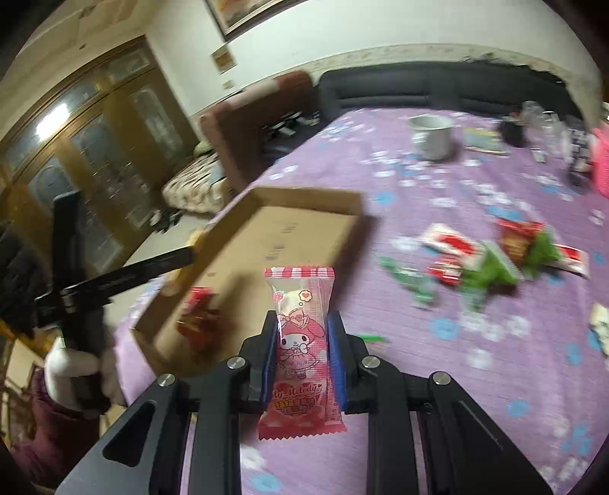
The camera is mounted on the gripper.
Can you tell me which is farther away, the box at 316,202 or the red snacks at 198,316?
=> The box, by depth.
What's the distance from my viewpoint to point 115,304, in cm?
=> I'd estimate 176 centimetres.
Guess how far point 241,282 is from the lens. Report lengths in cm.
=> Depth: 29 centimetres.
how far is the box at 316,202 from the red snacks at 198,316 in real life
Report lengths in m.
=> Just about 0.22 metres.
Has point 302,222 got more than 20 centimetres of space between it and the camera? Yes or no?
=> yes
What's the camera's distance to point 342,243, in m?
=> Maybe 0.24 metres.
